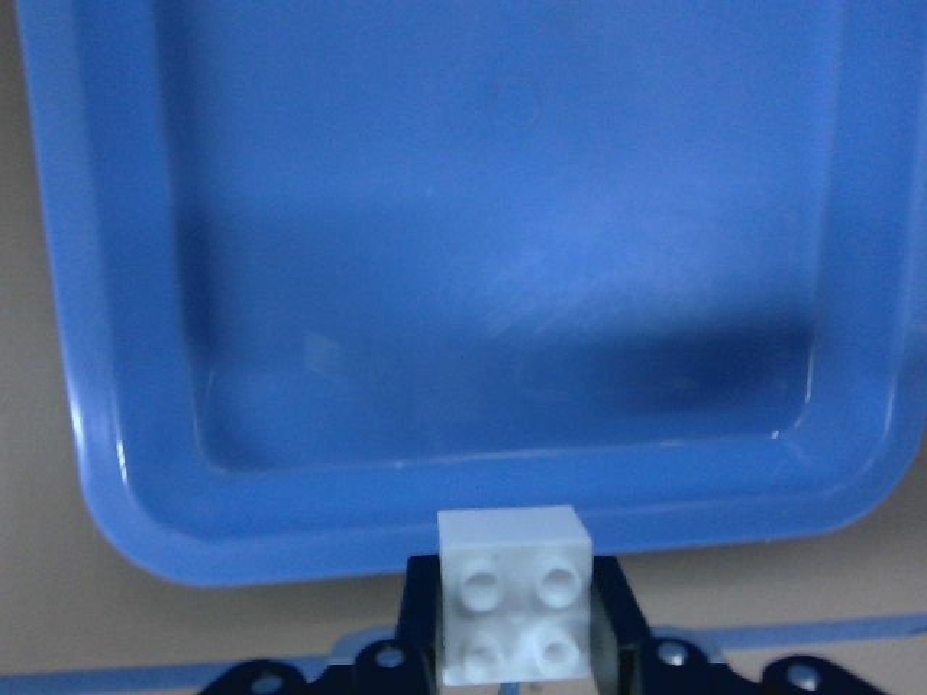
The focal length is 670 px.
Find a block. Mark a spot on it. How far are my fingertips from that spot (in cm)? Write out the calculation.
Where the fingertips would meet: at (519, 590), depth: about 16.0 cm
Block: at (516, 565), depth: about 14.2 cm
Forward = object depth - fingertip depth = 14.2 - 16.0 = -1.8 cm
Right of the fingertips: about -0.2 cm
Down from the fingertips: about -1.2 cm
Distance = sqrt(forward^2 + right^2 + down^2) = sqrt((-1.8)^2 + (-0.2)^2 + (-1.2)^2) = 2.2 cm
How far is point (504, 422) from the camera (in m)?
0.22
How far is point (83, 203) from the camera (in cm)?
18.2
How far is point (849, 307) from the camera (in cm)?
20.9
